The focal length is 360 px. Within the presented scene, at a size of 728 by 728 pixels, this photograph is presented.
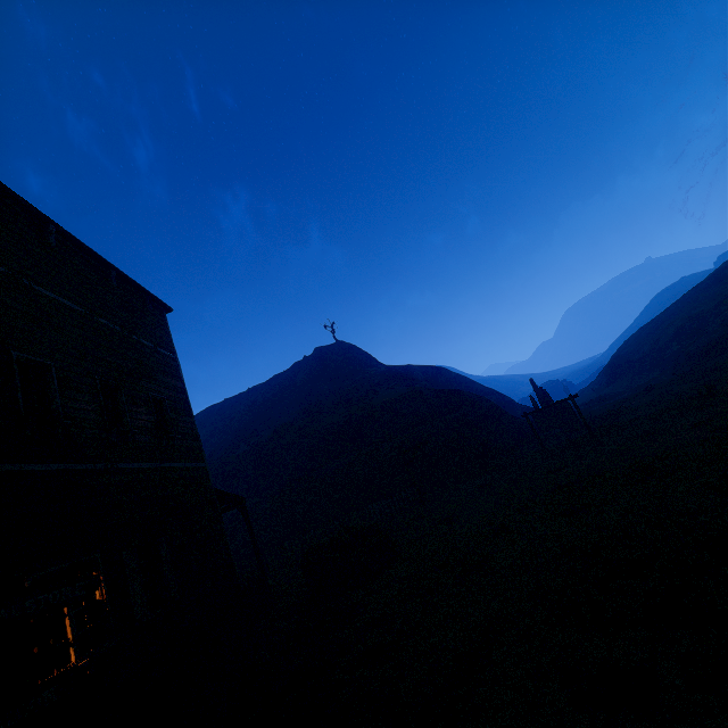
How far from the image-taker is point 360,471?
70.3ft

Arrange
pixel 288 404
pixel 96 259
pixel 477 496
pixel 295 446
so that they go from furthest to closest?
1. pixel 288 404
2. pixel 295 446
3. pixel 477 496
4. pixel 96 259

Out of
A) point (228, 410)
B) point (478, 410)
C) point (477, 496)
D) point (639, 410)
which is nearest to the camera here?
point (477, 496)

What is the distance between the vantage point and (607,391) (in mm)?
41344

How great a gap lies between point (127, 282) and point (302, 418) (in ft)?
86.1

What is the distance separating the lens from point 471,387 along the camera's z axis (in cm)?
4709

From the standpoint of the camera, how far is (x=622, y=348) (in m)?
51.3

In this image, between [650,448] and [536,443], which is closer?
[650,448]

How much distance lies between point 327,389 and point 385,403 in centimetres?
1561

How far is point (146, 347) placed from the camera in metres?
11.4

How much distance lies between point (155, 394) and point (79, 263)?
3978 millimetres

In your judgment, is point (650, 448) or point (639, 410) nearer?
point (650, 448)

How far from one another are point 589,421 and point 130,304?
25.9m

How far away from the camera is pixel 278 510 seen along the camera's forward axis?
21609 millimetres

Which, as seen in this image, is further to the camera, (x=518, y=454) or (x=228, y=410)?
(x=228, y=410)

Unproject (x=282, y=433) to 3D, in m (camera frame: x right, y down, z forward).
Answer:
(-7.41, 6.37, 33.16)

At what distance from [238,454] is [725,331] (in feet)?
133

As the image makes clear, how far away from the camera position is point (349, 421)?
28.4 m

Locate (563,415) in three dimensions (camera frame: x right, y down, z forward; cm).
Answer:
(1025, 266, 1869)

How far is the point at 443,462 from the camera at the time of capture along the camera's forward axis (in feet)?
68.4

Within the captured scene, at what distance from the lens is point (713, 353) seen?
85.4ft

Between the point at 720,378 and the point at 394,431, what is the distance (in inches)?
722

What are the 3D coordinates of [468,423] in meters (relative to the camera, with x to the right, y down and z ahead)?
(6.92, 3.97, 24.19)
